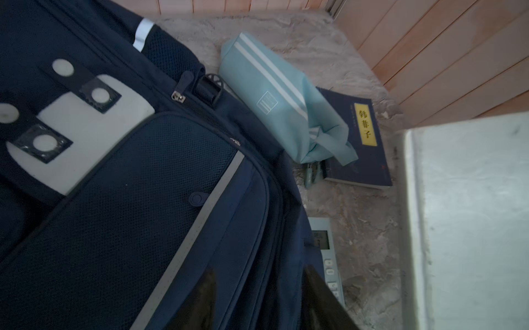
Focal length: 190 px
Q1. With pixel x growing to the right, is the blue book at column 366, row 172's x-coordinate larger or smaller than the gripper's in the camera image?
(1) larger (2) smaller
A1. 1

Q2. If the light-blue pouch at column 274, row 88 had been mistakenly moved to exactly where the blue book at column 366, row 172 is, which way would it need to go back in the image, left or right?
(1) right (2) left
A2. 2

